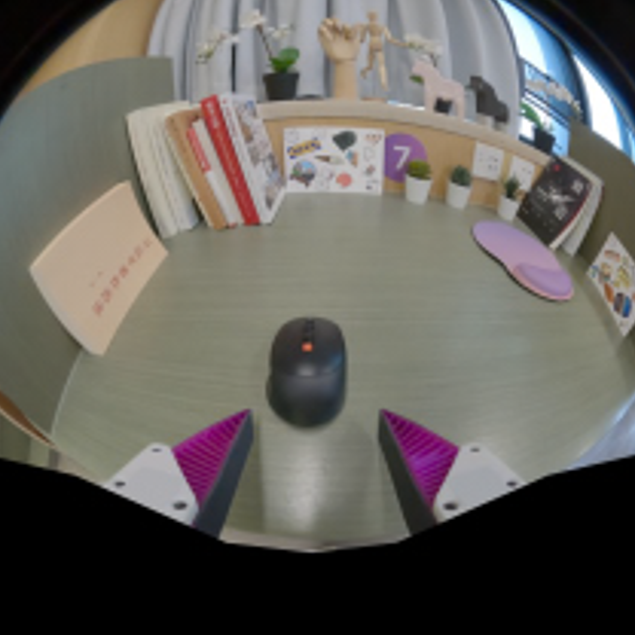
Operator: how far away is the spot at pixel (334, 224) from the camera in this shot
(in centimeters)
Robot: 43.3 centimeters.
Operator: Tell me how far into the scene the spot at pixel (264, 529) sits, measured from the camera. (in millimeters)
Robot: 145 millimeters.
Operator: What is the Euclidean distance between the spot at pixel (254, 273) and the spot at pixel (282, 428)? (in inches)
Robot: 8.4 inches.
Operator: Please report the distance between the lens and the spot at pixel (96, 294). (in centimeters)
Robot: 24.8 centimeters.
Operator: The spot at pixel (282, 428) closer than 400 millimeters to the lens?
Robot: Yes.
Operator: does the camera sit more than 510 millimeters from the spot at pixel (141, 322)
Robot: No.
